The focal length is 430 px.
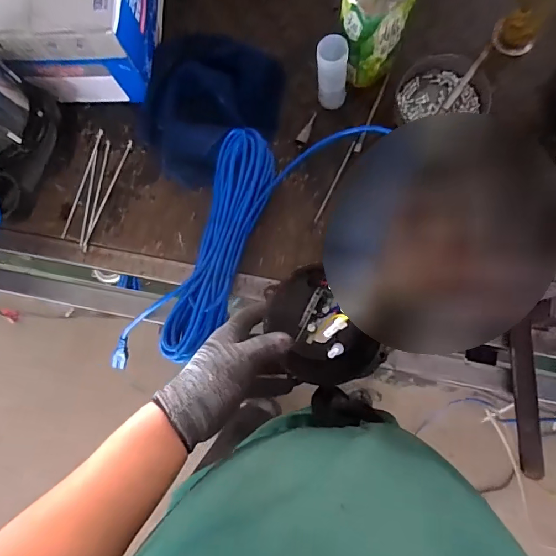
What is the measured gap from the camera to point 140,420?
38.6 centimetres

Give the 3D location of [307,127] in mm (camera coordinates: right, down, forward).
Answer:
(48, -242, 698)

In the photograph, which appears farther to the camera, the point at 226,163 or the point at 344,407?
the point at 226,163

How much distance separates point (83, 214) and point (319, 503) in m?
0.610

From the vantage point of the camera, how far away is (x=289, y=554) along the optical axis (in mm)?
253

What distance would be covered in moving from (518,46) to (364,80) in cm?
24.9

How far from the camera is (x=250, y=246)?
689 mm

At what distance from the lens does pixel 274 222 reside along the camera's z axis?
0.692 meters

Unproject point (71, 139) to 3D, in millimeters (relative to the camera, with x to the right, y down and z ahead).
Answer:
(-357, -241, 748)

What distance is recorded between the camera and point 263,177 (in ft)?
2.195

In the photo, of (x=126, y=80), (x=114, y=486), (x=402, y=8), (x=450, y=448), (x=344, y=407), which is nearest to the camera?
(x=114, y=486)

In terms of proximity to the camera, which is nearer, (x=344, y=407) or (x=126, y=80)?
(x=344, y=407)

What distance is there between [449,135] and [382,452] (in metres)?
0.541

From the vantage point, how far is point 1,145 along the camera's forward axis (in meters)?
0.633

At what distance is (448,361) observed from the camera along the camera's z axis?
0.643m

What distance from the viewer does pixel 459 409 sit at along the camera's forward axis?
133.7 cm

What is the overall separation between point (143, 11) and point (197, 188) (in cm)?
27.2

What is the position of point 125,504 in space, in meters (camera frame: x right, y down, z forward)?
(-0.131, 0.195, 0.371)

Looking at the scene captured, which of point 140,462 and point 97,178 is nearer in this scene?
point 140,462

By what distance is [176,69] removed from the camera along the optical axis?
0.691 meters

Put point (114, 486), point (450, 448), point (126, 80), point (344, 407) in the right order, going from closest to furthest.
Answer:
point (114, 486) < point (344, 407) < point (126, 80) < point (450, 448)

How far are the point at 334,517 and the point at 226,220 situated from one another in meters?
0.461

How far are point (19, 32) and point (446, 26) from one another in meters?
0.678
